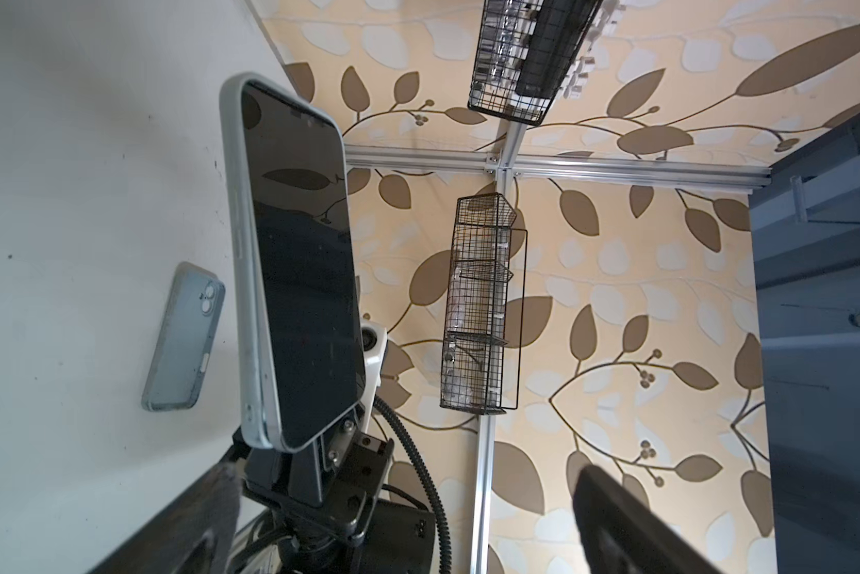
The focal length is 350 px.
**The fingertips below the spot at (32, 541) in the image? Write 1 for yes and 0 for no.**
0

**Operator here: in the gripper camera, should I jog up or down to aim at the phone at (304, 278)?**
up

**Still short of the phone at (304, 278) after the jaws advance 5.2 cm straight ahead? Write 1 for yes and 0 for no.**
1

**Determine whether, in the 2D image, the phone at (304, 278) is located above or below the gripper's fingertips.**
above

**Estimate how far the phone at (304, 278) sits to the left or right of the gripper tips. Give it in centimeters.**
4.7 cm to the left

